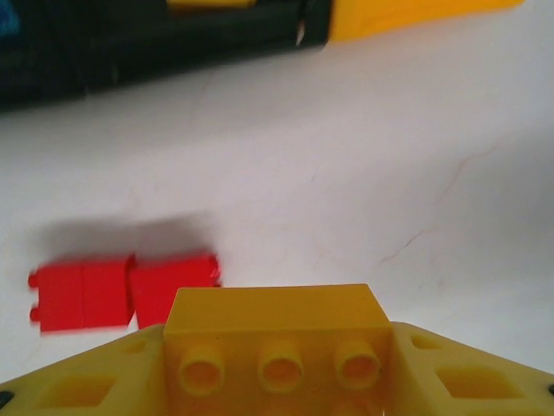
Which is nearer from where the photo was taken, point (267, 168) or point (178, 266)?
point (178, 266)

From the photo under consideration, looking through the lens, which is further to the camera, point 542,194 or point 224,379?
point 542,194

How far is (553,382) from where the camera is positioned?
65 mm

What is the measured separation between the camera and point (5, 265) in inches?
8.04

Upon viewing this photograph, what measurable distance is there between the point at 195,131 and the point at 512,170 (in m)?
0.204

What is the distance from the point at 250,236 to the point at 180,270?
5.0 centimetres

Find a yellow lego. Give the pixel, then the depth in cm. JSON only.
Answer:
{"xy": [275, 357], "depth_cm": 7.9}

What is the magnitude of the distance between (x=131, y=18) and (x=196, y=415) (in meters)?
0.197

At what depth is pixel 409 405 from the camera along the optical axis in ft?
0.234

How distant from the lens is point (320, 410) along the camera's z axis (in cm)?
8.6

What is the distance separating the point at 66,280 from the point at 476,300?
0.240m

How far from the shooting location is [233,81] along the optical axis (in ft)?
0.729

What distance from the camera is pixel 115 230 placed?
21.4 centimetres

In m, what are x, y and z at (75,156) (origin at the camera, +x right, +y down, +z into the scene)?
(-0.106, -0.027, 0.208)

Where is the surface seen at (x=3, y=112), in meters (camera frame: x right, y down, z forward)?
(-0.123, -0.043, 0.176)

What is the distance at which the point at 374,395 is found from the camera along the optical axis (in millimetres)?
86

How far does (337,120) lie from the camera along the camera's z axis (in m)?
0.235

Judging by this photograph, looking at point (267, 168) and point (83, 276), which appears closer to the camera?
point (83, 276)
